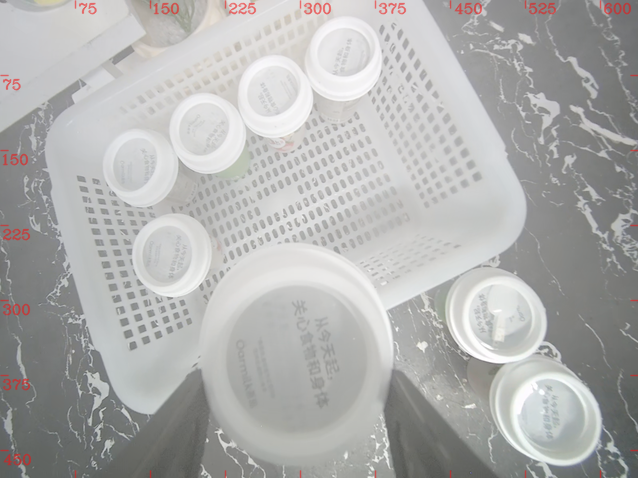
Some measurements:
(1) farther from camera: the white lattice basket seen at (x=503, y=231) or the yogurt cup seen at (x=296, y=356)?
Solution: The white lattice basket is farther.
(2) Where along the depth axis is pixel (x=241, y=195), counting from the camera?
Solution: 12.4 inches from the camera.
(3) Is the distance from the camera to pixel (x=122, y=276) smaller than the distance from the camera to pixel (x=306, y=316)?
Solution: no
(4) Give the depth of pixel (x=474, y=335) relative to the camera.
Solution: 9.0 inches or so.
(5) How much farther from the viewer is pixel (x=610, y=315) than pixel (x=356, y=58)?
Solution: Around 2.1 inches deeper.
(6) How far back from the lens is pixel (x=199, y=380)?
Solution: Estimated at 3.3 inches.
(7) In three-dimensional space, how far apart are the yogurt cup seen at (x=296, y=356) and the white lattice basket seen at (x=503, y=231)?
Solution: Around 7.3 inches, point to point.
